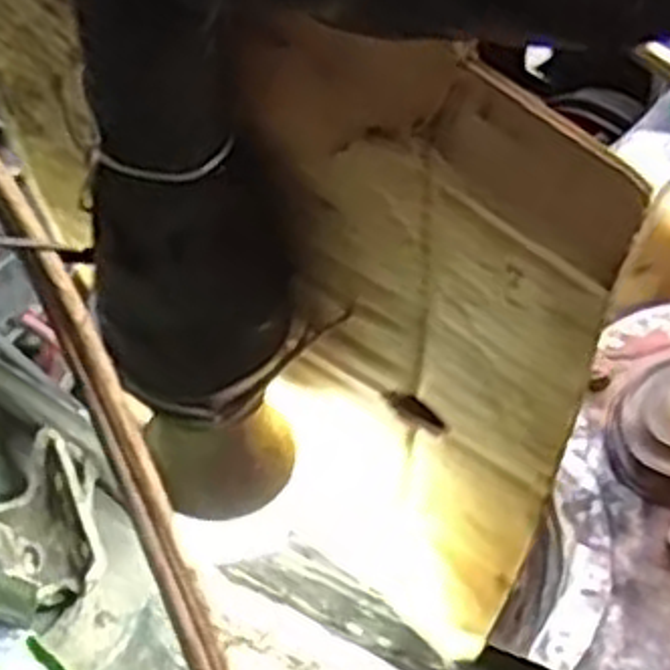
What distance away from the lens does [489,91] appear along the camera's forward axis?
0.240 m

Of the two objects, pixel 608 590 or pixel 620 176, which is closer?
pixel 620 176

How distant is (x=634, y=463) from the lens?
1.804 ft

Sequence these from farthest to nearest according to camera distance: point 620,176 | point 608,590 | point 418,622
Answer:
1. point 608,590
2. point 418,622
3. point 620,176

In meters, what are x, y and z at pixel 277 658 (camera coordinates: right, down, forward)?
(-0.027, 0.152, 0.558)

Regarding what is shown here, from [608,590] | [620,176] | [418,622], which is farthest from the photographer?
[608,590]

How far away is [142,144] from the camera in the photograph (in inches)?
11.10

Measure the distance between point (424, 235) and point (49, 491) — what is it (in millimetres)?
339

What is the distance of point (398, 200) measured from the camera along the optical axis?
11.03 inches

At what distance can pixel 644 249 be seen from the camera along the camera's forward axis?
622mm

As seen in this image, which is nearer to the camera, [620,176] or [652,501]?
[620,176]

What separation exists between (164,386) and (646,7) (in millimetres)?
162

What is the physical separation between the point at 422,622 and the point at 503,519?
106 mm

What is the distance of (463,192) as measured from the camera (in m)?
0.259

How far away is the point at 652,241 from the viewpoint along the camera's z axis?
618mm

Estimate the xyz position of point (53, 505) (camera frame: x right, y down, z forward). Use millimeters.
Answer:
(-131, 80, 570)

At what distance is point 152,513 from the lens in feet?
0.783

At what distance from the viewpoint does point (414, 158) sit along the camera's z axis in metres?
0.262

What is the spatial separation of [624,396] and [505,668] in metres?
0.153

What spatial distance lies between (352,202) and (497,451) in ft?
0.329

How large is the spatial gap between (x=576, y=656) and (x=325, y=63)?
0.353 m

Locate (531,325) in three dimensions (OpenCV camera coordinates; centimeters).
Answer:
(4.7, -0.2, 28.3)
